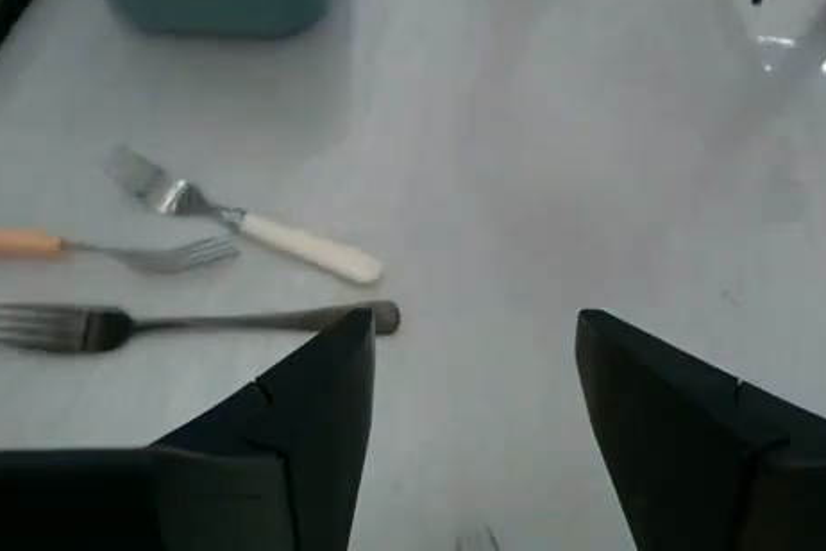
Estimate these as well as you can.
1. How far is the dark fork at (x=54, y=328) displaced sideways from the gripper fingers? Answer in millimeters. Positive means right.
-203
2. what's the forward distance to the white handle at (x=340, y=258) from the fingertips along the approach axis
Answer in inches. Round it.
9
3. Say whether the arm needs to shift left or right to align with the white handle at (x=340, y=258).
left
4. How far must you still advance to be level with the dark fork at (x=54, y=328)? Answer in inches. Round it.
7
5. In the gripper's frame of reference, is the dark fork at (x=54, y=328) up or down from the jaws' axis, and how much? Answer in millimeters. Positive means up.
-93
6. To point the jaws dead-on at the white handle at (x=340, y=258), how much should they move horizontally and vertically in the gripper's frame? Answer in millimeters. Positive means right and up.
(-60, -74)
